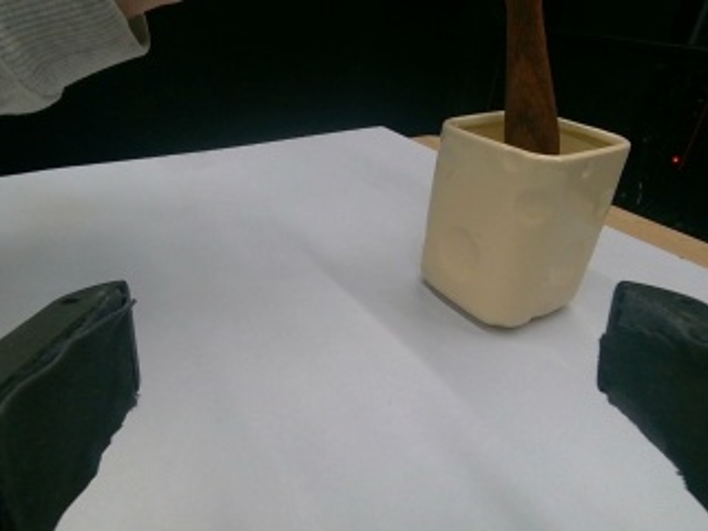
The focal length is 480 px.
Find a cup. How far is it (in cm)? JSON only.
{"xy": [521, 202], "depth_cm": 24.2}
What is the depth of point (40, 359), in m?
0.063
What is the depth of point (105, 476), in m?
0.199
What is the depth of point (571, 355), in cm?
27.5
